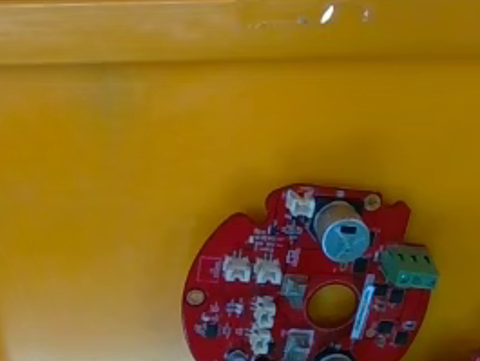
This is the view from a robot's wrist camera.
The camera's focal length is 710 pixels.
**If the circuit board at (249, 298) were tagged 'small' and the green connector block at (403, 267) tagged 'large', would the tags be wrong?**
Yes.

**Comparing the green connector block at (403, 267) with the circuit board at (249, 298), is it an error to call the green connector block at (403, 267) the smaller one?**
No.

